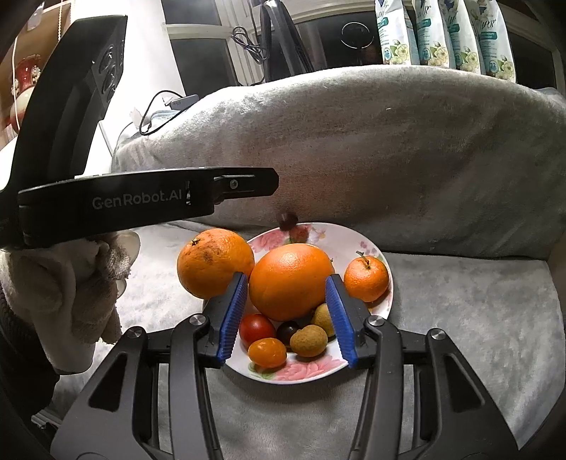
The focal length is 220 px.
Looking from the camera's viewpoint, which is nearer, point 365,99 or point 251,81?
point 365,99

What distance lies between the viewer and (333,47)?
1119 millimetres

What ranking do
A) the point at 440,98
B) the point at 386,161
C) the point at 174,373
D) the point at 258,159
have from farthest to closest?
the point at 258,159 → the point at 386,161 → the point at 440,98 → the point at 174,373

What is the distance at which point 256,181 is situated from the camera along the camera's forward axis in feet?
0.430

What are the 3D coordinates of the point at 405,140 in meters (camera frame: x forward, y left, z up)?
(0.154, -0.102, 0.070)

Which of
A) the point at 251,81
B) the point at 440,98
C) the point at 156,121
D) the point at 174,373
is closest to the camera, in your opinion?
the point at 174,373

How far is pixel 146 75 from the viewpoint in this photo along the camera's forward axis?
42.8 cm

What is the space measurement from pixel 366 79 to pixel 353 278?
161 mm

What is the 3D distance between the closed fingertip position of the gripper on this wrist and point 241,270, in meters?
0.058

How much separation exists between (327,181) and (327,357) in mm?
157

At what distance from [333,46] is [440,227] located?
5.089 ft

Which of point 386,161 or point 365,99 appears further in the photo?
point 386,161

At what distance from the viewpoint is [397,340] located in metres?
0.062

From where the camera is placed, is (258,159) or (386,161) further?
(258,159)

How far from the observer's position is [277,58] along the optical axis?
27.9 cm

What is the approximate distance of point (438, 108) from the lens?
0.408ft

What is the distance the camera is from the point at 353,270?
0.526ft

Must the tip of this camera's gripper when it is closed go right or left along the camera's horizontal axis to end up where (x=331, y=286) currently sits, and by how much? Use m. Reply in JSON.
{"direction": "right", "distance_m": 0.023}

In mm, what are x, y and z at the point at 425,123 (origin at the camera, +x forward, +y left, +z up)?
(137, -115, 82)

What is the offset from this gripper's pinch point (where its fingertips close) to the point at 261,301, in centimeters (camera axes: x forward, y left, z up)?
(3.4, 1.9, -2.5)

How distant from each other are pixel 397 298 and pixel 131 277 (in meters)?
0.397

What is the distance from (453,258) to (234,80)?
3.509 feet

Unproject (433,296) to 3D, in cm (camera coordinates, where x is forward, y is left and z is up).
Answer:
(16.5, -14.3, -7.0)

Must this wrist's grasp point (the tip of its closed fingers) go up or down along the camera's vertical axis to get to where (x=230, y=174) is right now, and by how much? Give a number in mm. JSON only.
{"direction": "up", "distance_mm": 64}

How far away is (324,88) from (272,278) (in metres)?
0.163

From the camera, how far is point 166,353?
0.061 metres

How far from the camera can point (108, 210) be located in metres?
0.051
